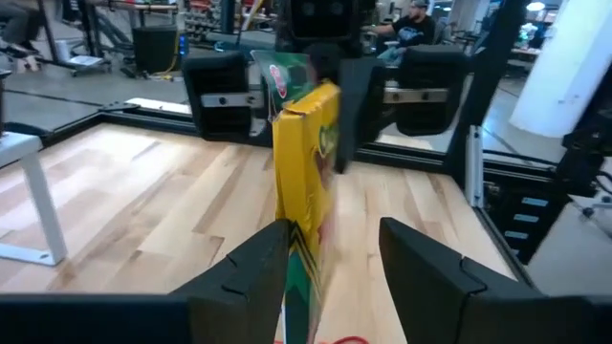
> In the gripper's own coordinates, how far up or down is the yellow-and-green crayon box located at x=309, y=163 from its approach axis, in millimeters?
Nudge it 23 millimeters up.
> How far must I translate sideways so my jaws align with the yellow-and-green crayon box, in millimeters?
Close to 10 millimeters left.
